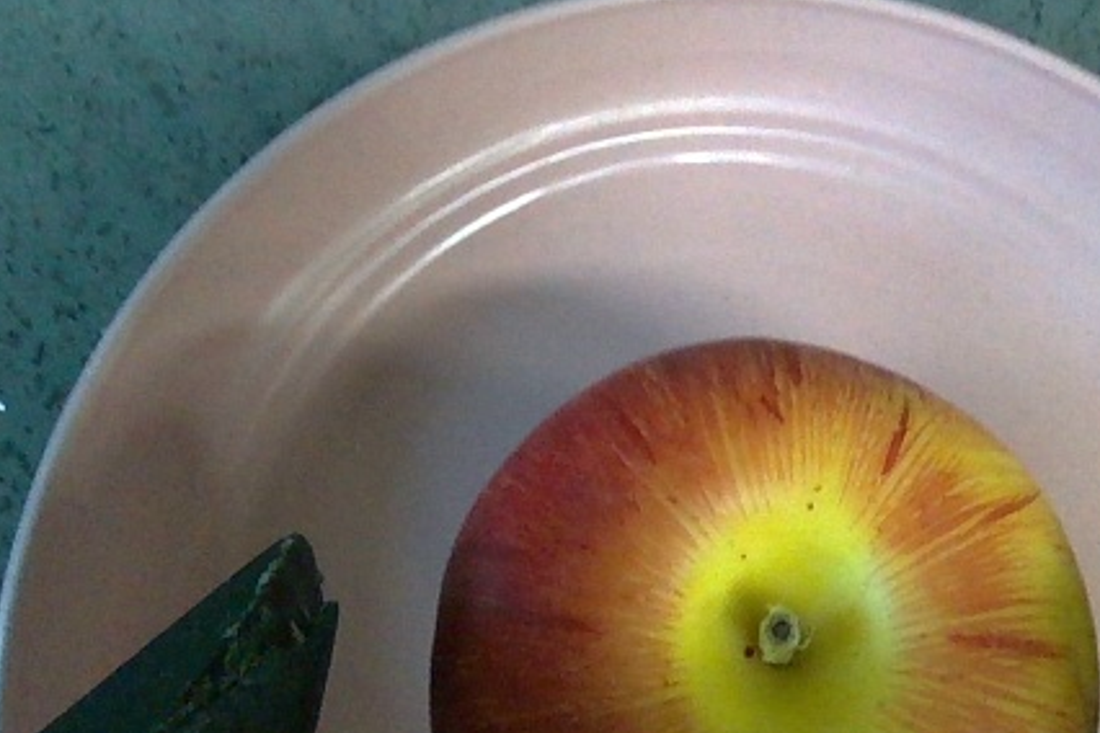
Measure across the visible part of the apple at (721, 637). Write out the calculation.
Real size ≈ 6.4 cm
Edges: (435, 637), (1093, 637)
Apparent size = 1093 − 435 = 658 px
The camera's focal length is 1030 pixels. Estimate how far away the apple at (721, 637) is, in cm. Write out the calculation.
Depth = focal length × real size ÷ apparent size = 1030 × 6.4 ÷ 658 = 10.0 cm
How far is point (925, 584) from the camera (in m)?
0.10
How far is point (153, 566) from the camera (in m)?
0.15
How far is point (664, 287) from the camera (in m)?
0.18
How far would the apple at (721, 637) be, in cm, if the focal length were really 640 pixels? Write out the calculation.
Depth = focal length × real size ÷ apparent size = 640 × 6.4 ÷ 658 = 6.2 cm
